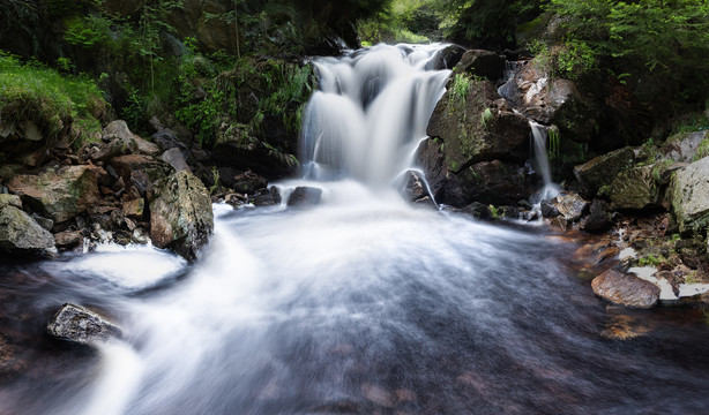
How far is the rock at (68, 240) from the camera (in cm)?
420.7
